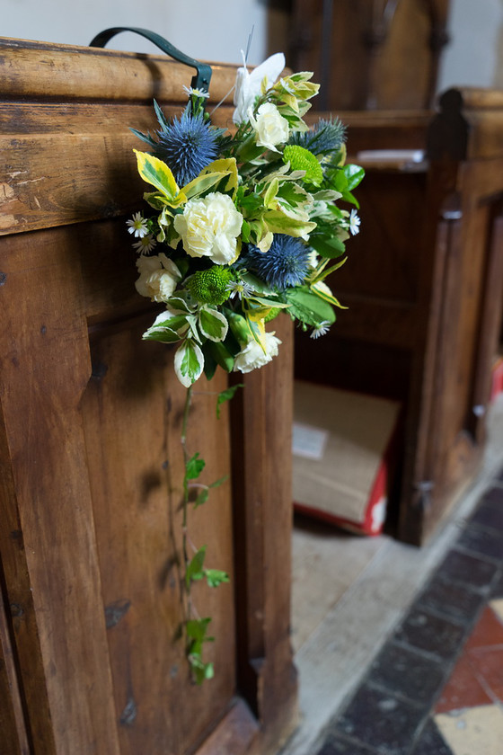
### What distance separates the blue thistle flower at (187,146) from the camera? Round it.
82 cm

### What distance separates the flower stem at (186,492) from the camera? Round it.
100 cm

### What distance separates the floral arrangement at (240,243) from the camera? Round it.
84 cm

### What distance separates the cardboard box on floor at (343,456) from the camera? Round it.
180 cm

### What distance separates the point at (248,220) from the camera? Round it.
84 cm

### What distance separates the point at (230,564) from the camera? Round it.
115 cm

